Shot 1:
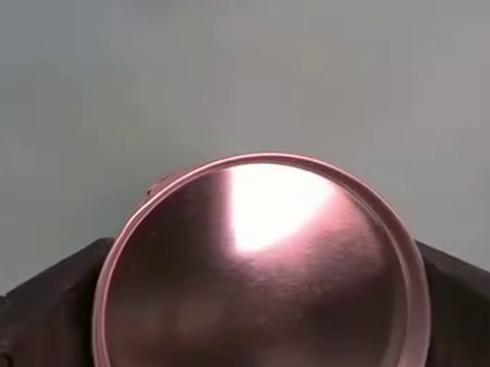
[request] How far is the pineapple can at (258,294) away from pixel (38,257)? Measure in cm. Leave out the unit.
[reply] 11.2
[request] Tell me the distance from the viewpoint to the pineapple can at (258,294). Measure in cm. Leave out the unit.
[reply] 8.5
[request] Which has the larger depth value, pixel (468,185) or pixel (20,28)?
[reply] pixel (468,185)
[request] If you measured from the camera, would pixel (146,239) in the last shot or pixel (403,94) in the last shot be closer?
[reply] pixel (146,239) in the last shot
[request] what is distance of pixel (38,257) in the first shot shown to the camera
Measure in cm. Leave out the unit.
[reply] 16.3
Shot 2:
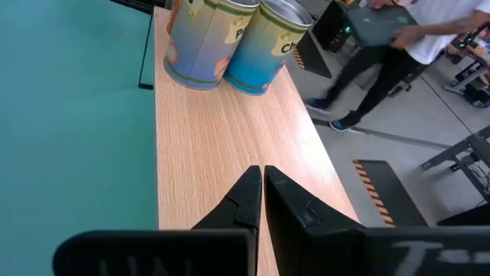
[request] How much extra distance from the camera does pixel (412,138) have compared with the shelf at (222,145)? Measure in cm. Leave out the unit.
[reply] 251.6
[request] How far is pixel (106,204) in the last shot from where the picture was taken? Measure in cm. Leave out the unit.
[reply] 29.8
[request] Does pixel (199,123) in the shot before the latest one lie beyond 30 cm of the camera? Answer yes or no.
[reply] no
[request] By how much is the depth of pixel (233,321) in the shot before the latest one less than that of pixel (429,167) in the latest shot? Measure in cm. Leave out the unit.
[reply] 240.0
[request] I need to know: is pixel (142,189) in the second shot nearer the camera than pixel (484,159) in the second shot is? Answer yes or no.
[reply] yes
